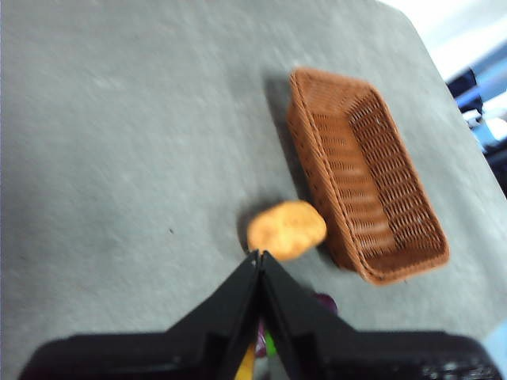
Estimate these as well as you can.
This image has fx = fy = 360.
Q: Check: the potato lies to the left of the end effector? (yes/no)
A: No.
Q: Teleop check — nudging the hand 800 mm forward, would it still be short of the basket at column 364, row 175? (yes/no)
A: No.
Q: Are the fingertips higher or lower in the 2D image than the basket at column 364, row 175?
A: Lower.
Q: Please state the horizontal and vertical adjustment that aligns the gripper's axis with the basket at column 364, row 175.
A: Right by 158 mm and down by 96 mm.
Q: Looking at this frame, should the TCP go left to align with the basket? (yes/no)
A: No.
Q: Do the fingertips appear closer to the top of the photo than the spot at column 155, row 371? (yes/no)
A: Yes.
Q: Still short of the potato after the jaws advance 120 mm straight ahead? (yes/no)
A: Yes.
